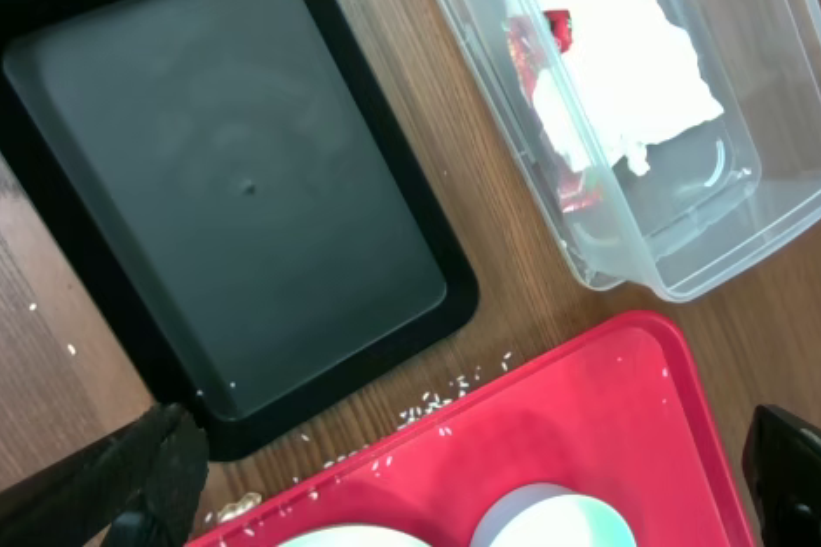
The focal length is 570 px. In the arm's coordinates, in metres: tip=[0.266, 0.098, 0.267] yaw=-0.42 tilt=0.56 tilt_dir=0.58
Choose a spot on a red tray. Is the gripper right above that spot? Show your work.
Red tray: at (591, 424)
Going straight down, the gripper lands at: (331, 288)
Gap right in the picture ~ 0.189 m
Gap up in the picture ~ -0.105 m
Picture right, in the arm's axes = (cos(yaw), sin(yaw)) = (cos(-0.42), sin(-0.42)) = (0.913, -0.408)
Picture up, in the arm's axes = (-sin(yaw), cos(yaw)) = (0.408, 0.913)
Move = gap right * picture right + gap up * picture up = 0.189 * (0.913, -0.408) + (-0.105) * (0.408, 0.913) = (0.130, -0.173) m
Target = tip + move = (0.266, 0.098) + (0.130, -0.173) = (0.396, -0.075) m
Distance to move = sqrt(0.130**2 + (-0.173)**2) = 0.216 m
Lined up (within 0.02 m)? 0.216 >= 0.02, so no
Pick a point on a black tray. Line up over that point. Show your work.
Black tray: at (157, 67)
Going straight down, the gripper lands at: (331, 288)
Gap right in the picture ~ -0.101 m
Gap up in the picture ~ 0.131 m
Picture right, in the arm's axes = (cos(yaw), sin(yaw)) = (cos(-0.42), sin(-0.42)) = (0.913, -0.408)
Picture up, in the arm's axes = (-sin(yaw), cos(yaw)) = (0.408, 0.913)
Move = gap right * picture right + gap up * picture up = -0.101 * (0.913, -0.408) + 0.131 * (0.408, 0.913) = (-0.039, 0.161) m
Target = tip + move = (0.266, 0.098) + (-0.039, 0.161) = (0.227, 0.259) m
Distance to move = sqrt((-0.039)**2 + 0.161**2) = 0.166 m
Lined up to begin with (within 0.02 m)? 0.166 >= 0.02, so no
